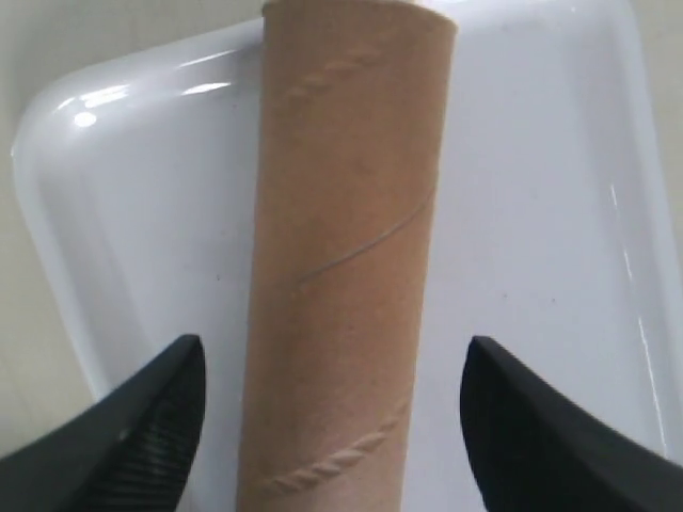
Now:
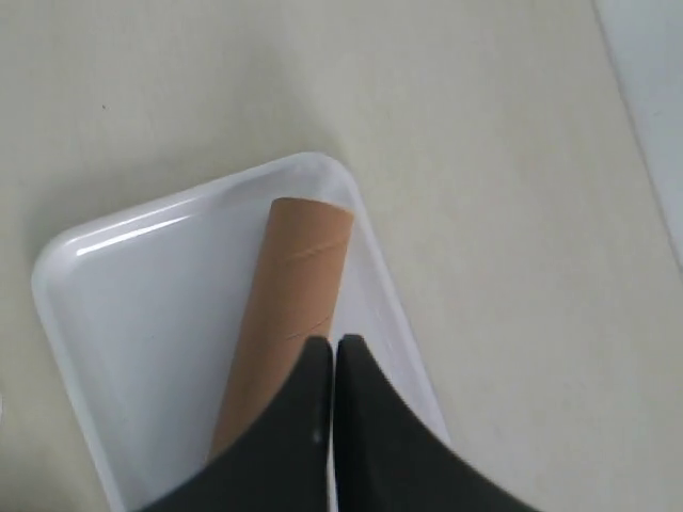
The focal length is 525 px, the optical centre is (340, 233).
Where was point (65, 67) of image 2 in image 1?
out of view
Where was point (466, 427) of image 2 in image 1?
out of view
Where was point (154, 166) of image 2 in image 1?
out of view
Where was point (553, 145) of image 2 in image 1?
out of view
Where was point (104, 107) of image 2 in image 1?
out of view
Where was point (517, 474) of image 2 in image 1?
out of view
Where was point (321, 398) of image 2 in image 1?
on the gripper
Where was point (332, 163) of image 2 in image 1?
out of view
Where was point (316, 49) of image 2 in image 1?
out of view
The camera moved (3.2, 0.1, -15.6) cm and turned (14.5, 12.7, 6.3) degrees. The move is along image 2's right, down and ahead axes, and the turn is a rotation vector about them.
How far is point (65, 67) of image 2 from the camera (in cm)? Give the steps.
In image 1: out of view, so can't triangulate
Depth ≈ 31.2 cm
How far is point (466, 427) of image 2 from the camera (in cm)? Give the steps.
In image 1: out of view, so can't triangulate
Depth ≈ 35.0 cm
